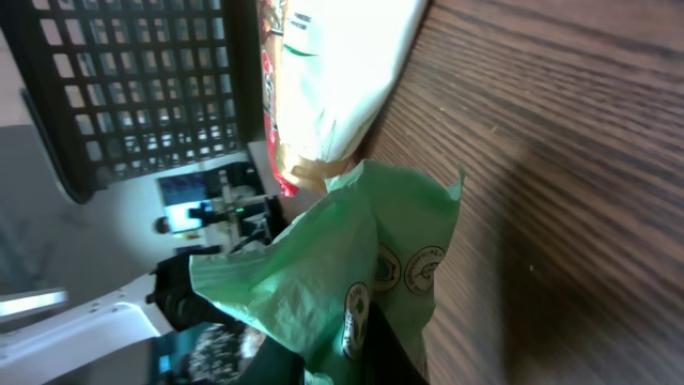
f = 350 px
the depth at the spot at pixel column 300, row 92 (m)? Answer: 0.168 m.
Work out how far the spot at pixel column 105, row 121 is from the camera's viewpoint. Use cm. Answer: 45.0 cm.
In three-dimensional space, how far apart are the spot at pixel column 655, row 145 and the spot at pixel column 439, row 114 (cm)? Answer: 7.4 cm.
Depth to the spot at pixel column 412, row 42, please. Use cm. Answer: 14.6 cm.
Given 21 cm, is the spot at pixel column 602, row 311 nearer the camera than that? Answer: Yes.
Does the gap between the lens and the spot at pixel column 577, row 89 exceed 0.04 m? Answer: Yes.
